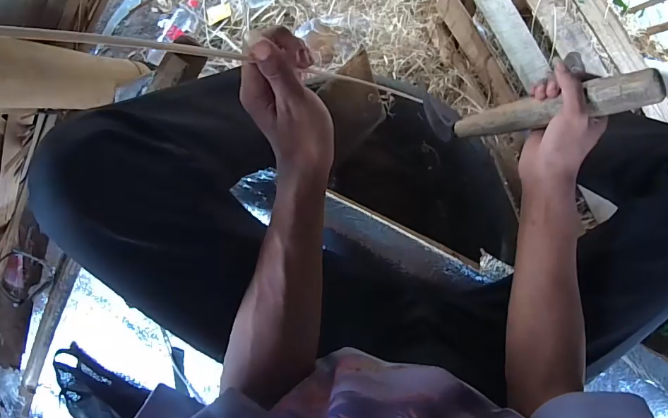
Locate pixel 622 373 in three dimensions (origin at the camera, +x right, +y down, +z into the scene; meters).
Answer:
(0.463, 0.286, 0.558)

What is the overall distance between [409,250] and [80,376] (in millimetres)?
662

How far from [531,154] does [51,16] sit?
0.604m

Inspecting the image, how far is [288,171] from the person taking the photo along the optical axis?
1.119 ft

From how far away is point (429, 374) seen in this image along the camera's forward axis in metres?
0.353

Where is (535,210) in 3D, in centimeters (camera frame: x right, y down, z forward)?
(18.9, 0.5, 37.8)

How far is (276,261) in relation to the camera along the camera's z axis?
35.2cm

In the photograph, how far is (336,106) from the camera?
0.713 metres

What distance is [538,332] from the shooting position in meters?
0.371

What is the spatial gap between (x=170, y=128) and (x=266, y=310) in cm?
18.5

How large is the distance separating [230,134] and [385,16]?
2.166ft

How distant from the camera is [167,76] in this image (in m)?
0.593

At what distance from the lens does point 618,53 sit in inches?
29.10

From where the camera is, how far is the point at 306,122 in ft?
1.040

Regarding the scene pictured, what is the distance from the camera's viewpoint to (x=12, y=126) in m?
0.484

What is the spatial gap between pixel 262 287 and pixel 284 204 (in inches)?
2.82

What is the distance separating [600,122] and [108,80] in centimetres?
61.2

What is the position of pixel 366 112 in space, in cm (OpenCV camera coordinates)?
(5.3, -15.8, 70.1)
